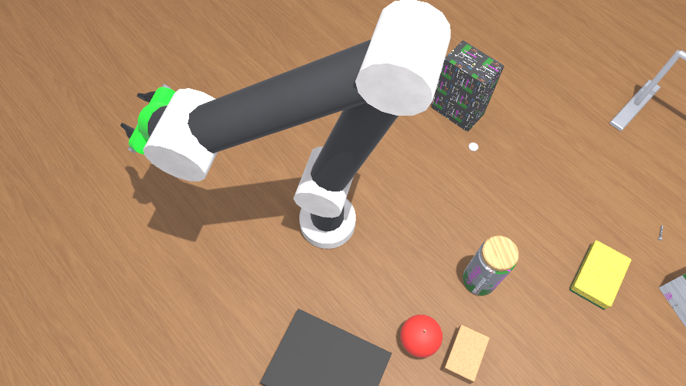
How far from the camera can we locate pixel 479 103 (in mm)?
1062

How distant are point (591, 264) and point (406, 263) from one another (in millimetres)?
341

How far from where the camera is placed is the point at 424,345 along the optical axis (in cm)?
88.7

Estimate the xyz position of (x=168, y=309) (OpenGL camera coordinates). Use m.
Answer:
(-0.322, -0.215, -0.974)

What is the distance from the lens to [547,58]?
1.241m

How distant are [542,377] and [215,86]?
2.930ft

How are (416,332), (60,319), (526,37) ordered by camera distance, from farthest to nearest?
1. (526,37)
2. (60,319)
3. (416,332)

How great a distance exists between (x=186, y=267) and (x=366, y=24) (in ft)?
2.329

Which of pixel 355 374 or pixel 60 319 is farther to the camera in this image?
pixel 60 319

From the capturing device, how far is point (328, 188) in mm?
835

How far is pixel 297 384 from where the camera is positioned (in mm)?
893

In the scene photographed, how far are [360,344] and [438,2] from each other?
86.1 centimetres

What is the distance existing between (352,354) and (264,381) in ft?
0.509

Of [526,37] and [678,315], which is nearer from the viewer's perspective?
[678,315]

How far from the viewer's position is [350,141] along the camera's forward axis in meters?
0.695

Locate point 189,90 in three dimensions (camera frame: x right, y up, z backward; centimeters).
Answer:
(-19.6, 13.1, -67.8)

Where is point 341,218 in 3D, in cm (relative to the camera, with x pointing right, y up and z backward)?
(-0.4, -4.8, -98.7)

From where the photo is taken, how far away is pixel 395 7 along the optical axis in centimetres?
56.0

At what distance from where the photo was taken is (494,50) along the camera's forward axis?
4.106 ft

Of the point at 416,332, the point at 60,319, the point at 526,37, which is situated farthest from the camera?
the point at 526,37

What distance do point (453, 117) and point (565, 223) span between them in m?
0.315

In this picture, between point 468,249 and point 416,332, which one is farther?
point 468,249

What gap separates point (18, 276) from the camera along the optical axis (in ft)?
3.284
